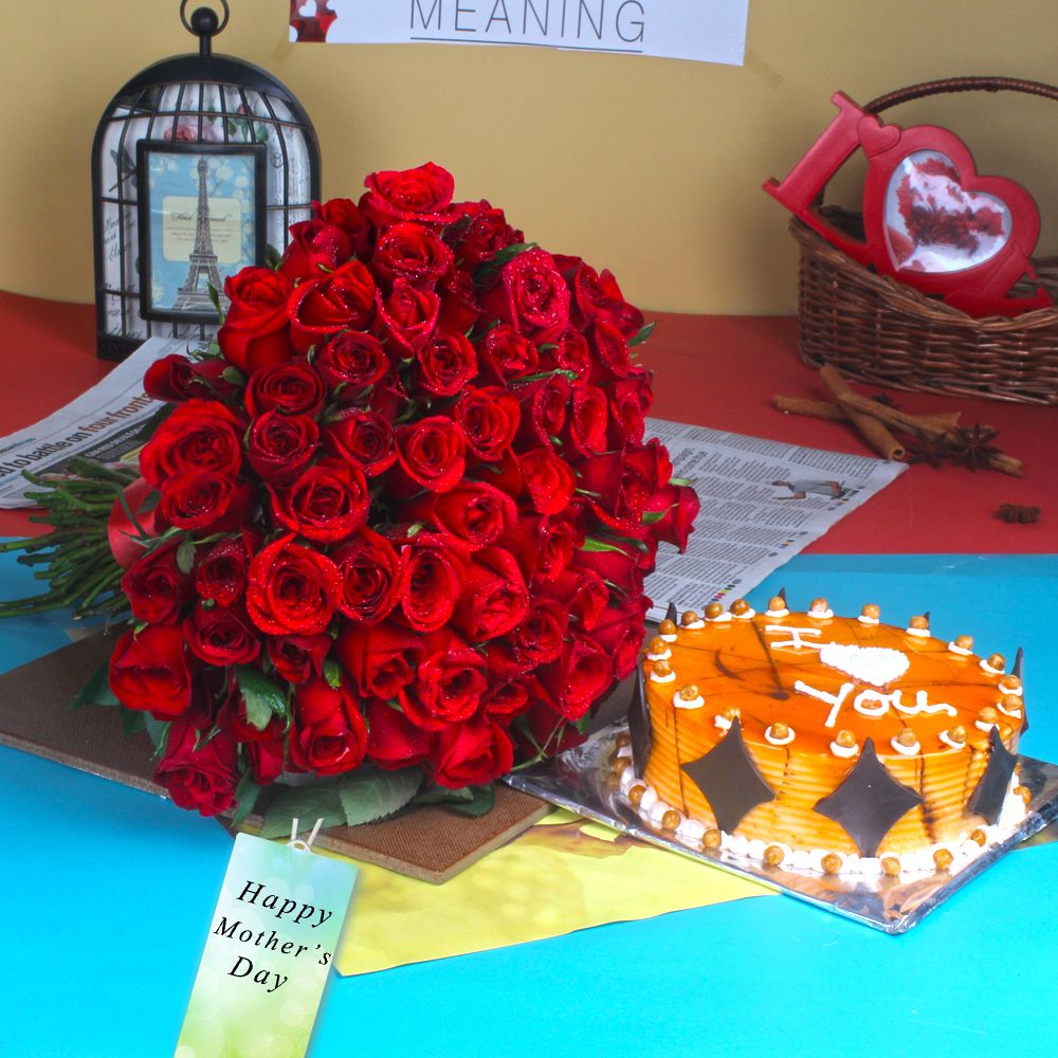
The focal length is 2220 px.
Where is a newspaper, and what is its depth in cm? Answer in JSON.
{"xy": [752, 508], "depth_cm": 147.1}
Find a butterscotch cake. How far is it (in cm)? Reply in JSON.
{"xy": [823, 740], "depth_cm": 101.1}
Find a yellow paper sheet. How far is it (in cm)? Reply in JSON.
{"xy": [521, 897], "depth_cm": 101.4}
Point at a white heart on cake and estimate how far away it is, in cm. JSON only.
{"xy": [865, 662], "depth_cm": 106.8}
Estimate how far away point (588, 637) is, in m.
1.039
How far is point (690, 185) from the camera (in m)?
1.948
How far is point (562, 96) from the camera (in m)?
1.904
